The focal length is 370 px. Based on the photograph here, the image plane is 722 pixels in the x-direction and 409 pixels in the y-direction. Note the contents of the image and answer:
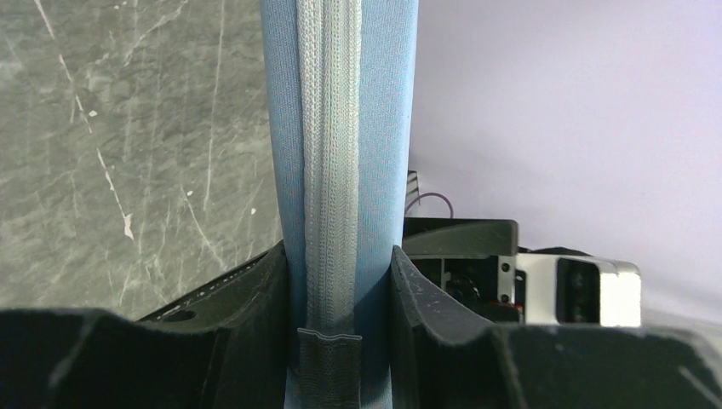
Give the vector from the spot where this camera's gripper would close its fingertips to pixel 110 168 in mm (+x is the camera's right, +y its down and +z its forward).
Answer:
(-284, -62, 273)

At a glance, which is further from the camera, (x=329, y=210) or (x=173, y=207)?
(x=173, y=207)

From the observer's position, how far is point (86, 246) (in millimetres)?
415

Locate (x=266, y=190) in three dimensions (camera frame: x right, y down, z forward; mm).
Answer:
(-152, -26, 595)

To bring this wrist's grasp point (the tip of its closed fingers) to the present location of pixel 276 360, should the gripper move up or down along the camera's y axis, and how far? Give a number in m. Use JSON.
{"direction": "down", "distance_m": 0.023}

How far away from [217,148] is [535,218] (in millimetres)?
641

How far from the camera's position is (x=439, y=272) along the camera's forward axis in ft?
0.813

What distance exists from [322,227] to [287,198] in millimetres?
14

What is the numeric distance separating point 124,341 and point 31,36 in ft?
1.543

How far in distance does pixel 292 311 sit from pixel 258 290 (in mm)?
24

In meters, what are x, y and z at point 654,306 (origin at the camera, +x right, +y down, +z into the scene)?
(0.576, 0.195, 0.711)

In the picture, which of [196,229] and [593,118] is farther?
[593,118]

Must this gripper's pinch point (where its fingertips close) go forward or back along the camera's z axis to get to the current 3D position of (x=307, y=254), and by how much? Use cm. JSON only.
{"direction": "back", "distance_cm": 4.0}

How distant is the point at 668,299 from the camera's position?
693 mm

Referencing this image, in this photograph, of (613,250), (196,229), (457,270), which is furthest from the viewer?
(613,250)

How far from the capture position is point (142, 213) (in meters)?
0.457

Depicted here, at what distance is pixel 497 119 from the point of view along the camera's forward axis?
750 mm

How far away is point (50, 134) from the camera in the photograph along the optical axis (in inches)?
14.87

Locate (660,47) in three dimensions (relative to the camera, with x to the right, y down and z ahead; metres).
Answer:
(0.458, -0.243, 0.555)

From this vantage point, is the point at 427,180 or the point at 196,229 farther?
the point at 427,180

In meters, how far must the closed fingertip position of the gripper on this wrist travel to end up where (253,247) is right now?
0.475

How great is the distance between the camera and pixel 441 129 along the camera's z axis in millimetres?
838

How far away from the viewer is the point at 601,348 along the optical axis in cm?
3.3

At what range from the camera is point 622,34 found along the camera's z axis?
57.5 centimetres

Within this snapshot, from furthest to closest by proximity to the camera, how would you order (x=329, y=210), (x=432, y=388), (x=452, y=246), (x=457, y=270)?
1. (x=457, y=270)
2. (x=452, y=246)
3. (x=329, y=210)
4. (x=432, y=388)

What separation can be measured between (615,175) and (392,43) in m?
0.719

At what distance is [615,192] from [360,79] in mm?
738
